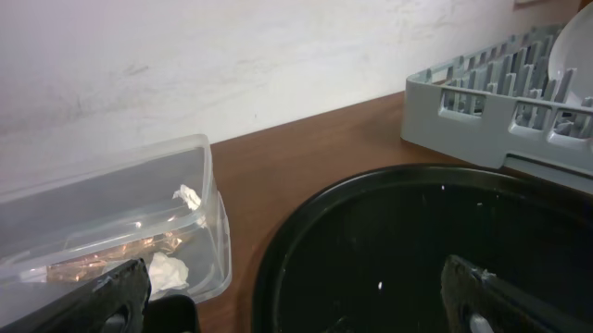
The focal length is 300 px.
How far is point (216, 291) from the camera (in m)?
0.296
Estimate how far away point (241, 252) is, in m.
0.350
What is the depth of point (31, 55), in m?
0.458
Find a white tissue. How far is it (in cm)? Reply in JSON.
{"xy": [168, 269], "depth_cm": 28.7}
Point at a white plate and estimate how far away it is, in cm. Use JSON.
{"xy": [571, 55], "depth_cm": 46.7}
